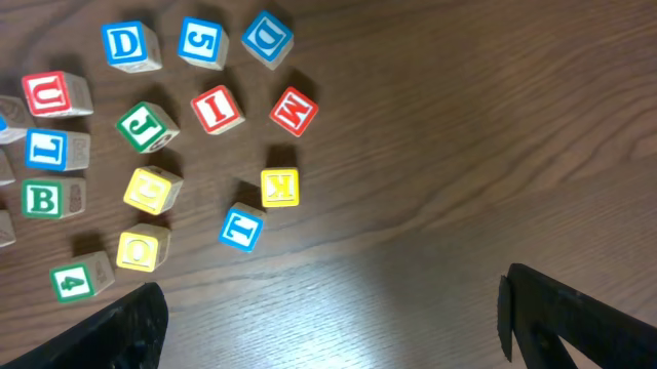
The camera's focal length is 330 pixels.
From the image, the width of the yellow cube at pixel (279,178) is estimated at 0.029 m.
In camera coordinates, the yellow cube at pixel (279,178) has a depth of 0.274 m.
